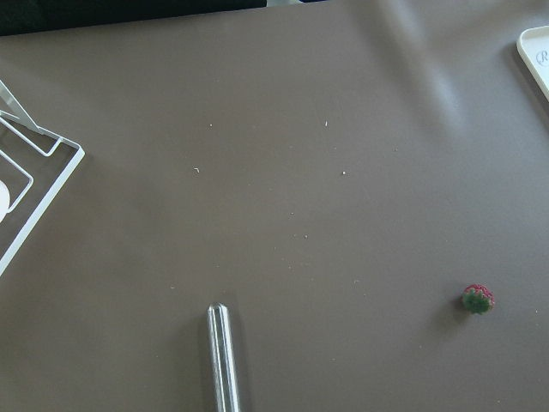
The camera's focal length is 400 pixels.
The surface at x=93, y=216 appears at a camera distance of 43.4 centimetres.
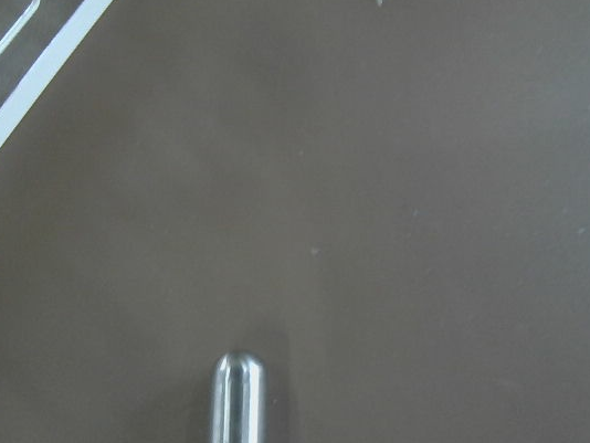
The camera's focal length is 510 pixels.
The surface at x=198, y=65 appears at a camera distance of 26.9 centimetres.
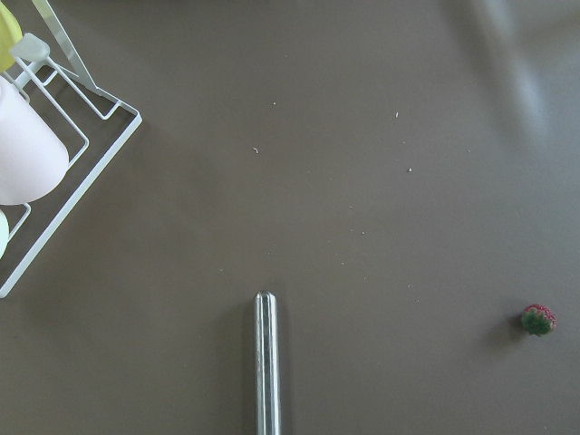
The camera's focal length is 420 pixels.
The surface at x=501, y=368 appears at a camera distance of 43.4 centimetres.
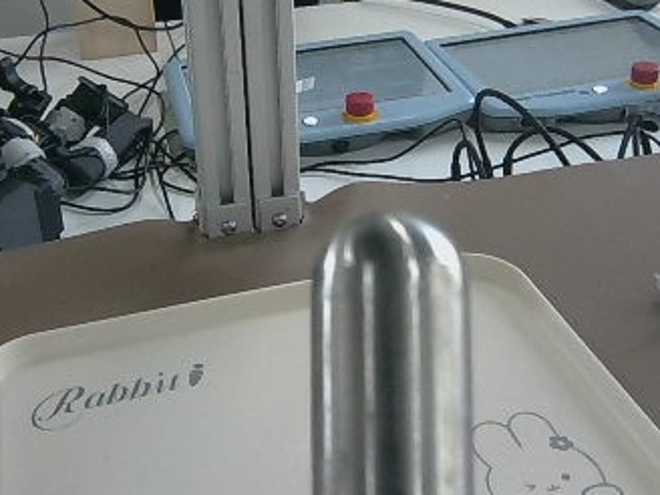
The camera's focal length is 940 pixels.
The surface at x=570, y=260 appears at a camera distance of 57.7 centimetres.
